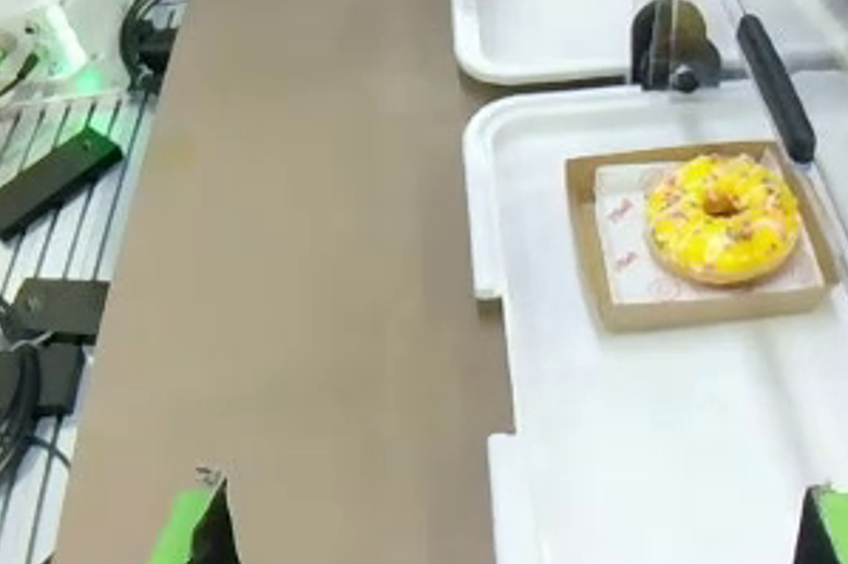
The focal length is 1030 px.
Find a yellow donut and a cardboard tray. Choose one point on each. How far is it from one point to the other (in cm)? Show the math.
Yellow donut: pixel (724, 216), depth: about 61.4 cm
Cardboard tray: pixel (747, 301), depth: about 57.5 cm
Offset across the image: about 4.9 cm
Depth offset = 61.4 - 57.5 = 3.9 cm
Total distance = sqrt(offset across the image^2 + depth offset^2) = sqrt(4.9^2 + 3.9^2) = 6.3 cm
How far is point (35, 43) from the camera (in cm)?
103.6
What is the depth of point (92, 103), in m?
1.045
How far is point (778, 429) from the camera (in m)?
0.526
